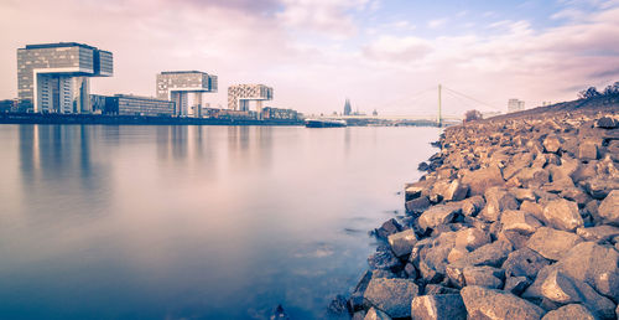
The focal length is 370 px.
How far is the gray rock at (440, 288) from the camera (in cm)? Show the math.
Opposite edges: (424, 290), (459, 290)
Real size ≈ 35.6 cm
Size in the image = 459 - 424 = 35 px
Distance from the camera = focal length · real size / size in the image = 370 · 35.6 / 35 = 376.3 cm
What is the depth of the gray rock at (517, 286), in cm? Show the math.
Opposite edges: (504, 284), (530, 284)
Real size ≈ 24.2 cm
Size in the image = 530 - 504 = 26 px
Distance from the camera = focal length · real size / size in the image = 370 · 24.2 / 26 = 344.4 cm
